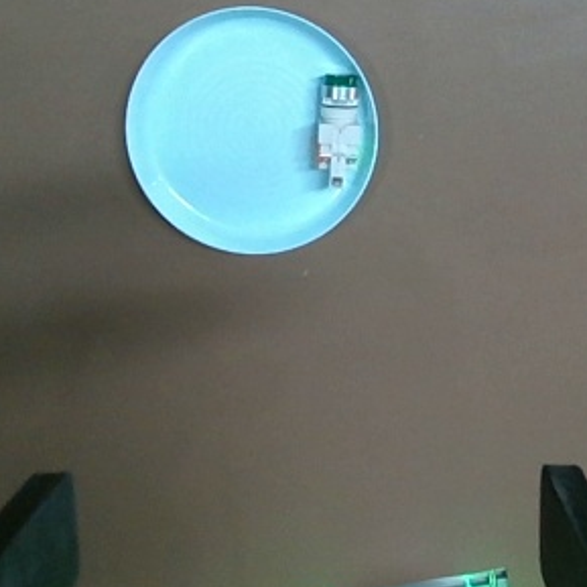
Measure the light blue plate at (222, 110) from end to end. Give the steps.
Actual size ≈ 18.4 cm
Edges: (126, 129), (376, 129)
Size in the image = 376 − 126 = 250 px
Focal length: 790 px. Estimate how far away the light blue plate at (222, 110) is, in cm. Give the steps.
Distance from the camera = focal length × actual size / size in the image = 790 × 18.4 / 250 = 58.1 cm
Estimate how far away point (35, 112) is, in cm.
58.3
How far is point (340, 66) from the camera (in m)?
0.578
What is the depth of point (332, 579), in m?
0.697
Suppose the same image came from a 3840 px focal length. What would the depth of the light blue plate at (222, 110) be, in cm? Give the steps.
Distance from the camera = focal length × actual size / size in the image = 3840 × 18.4 / 250 = 282.6 cm
